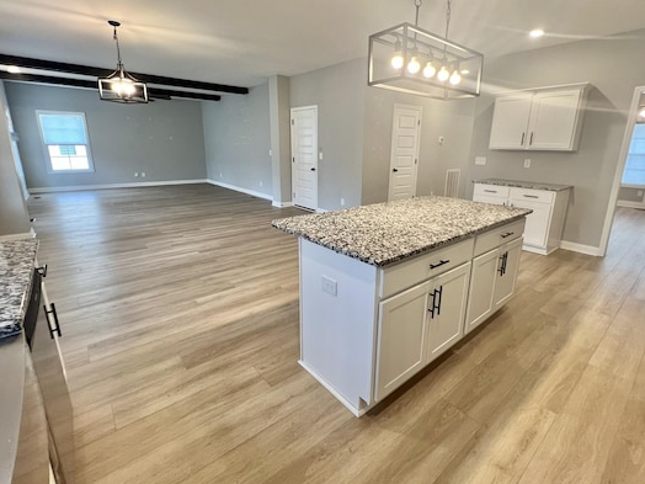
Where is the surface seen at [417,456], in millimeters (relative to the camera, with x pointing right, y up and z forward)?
(456, -1001, 1549)

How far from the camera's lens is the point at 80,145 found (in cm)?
883

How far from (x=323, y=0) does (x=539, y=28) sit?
97.8 inches

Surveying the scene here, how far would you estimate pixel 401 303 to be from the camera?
163 centimetres

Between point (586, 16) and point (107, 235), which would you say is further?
point (107, 235)

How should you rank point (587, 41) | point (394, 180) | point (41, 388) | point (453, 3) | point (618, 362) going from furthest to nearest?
point (394, 180), point (587, 41), point (453, 3), point (618, 362), point (41, 388)

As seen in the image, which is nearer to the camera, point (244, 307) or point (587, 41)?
point (244, 307)

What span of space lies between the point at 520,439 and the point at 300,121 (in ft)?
19.8

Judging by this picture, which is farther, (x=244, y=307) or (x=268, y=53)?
(x=268, y=53)

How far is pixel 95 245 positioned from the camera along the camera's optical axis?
14.8ft

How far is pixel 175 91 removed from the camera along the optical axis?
8.63m

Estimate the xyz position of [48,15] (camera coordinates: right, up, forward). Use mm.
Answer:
(-2976, 2488, 3597)

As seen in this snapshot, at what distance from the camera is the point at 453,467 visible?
58.7 inches

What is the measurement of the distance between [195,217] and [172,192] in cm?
326

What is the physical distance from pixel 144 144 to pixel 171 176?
116cm

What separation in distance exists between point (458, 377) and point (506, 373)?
1.06 feet

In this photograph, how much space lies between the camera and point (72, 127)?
28.4 ft

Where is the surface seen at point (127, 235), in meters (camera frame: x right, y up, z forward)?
(-2.85, 0.11, 4.96)

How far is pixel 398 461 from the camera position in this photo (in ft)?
5.02

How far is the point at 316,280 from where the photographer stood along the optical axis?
1.86m

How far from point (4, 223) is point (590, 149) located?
7574 mm

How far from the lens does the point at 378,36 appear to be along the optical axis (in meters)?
1.82

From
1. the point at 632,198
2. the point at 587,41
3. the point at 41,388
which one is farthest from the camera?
the point at 632,198
